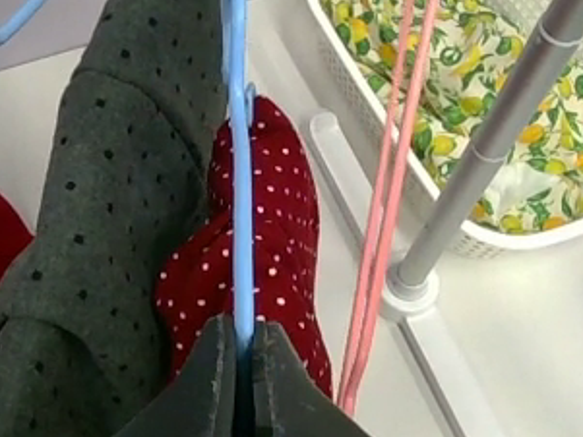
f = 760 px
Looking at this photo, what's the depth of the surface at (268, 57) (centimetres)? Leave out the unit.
77.4

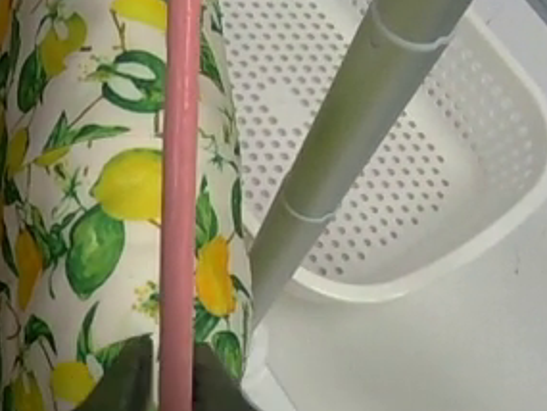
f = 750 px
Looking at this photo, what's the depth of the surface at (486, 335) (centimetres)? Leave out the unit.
55.6

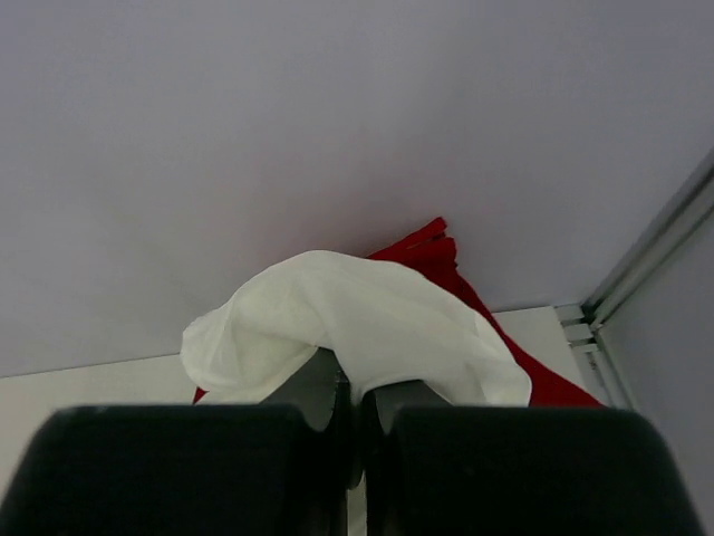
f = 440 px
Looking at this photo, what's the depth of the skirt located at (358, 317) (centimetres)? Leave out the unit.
11.5

